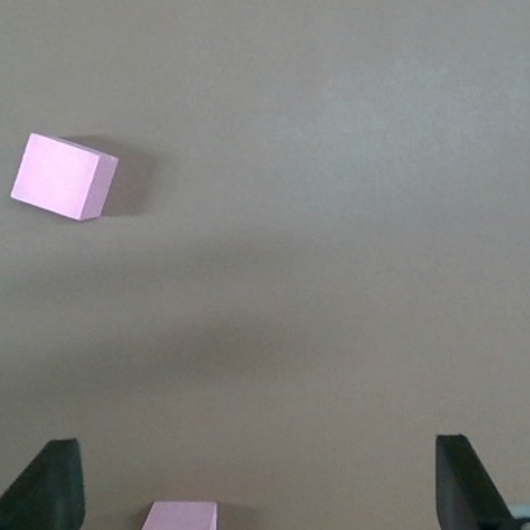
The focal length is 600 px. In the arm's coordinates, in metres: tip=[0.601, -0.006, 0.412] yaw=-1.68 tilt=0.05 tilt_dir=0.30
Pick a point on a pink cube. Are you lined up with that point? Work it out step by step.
Pink cube: at (64, 176)
Going straight down, the gripper lands at: (294, 259)
Gap right in the picture ≈ -0.194 m
Gap up in the picture ≈ 0.081 m
Picture right, in the arm's axes = (cos(yaw), sin(yaw)) = (cos(-1.68), sin(-1.68)) = (-0.109, -0.994)
Picture up, in the arm's axes = (-sin(yaw), cos(yaw)) = (0.994, -0.109)
Move = gap right * picture right + gap up * picture up = -0.194 * (-0.109, -0.994) + 0.081 * (0.994, -0.109) = (0.102, 0.184) m
New position = tip + move = (0.601, -0.006) + (0.102, 0.184) = (0.703, 0.178) m
Length of the move = sqrt(0.102^2 + 0.184^2) = 0.210 m
Lined up (within 0.02 m)? 0.210 >= 0.02, so no
